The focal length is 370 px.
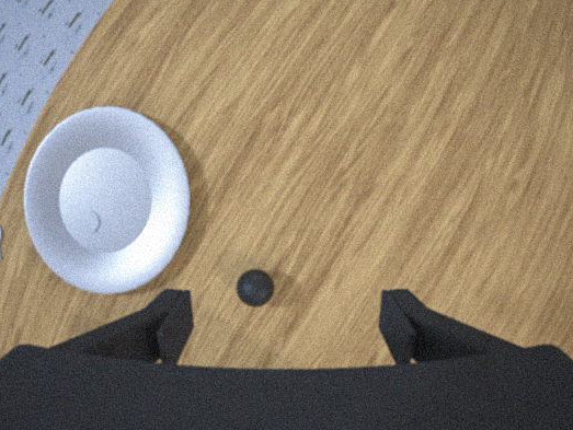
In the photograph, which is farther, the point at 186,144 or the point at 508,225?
the point at 508,225

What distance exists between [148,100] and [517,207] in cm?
47.3

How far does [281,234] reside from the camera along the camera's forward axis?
0.391m

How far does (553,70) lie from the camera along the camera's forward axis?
1.348ft

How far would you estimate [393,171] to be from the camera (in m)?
0.397

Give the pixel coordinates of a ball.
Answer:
(255, 288)

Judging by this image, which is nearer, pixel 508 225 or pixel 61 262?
pixel 61 262

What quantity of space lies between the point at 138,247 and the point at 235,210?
11.3 cm

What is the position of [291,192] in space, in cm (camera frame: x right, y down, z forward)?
(0.6, -2.5, 38.9)

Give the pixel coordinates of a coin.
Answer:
(89, 221)

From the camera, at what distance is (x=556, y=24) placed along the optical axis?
0.408 m

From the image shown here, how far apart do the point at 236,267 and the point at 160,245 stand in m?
0.085

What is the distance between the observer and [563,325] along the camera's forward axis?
0.437m

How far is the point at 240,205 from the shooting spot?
385mm

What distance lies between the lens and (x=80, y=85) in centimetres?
36.1

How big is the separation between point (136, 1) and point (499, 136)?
48.0 cm

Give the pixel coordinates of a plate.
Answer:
[114,186]

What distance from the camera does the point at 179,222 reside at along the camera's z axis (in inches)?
14.39

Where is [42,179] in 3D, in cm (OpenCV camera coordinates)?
(-27.9, -4.1, 35.2)
